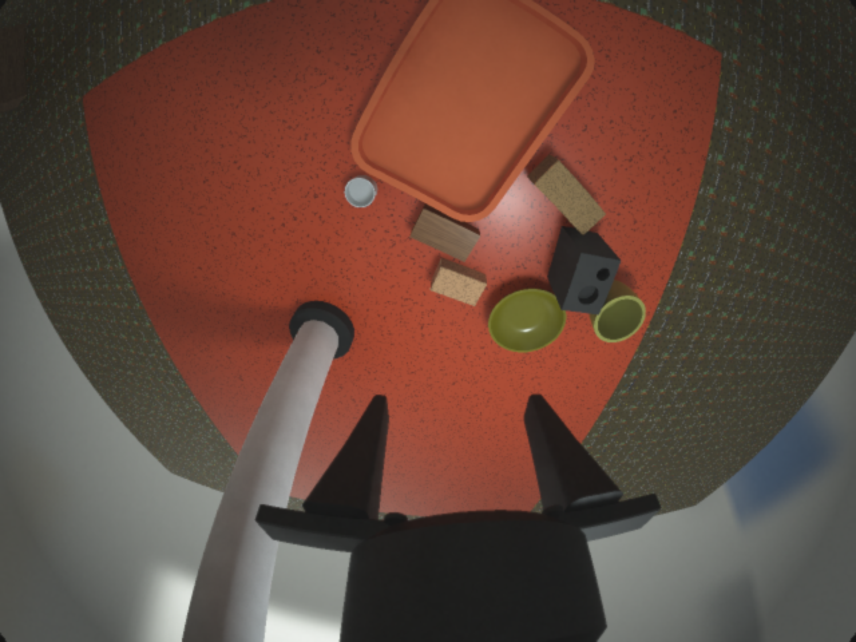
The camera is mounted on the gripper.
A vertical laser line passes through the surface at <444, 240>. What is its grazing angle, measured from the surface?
Roughly 90°.
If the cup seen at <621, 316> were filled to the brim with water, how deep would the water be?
Roughly 5 centimetres.
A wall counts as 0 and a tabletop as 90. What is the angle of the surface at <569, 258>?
Roughly 0°.
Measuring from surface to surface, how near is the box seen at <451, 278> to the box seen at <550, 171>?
Roughly 11 centimetres.
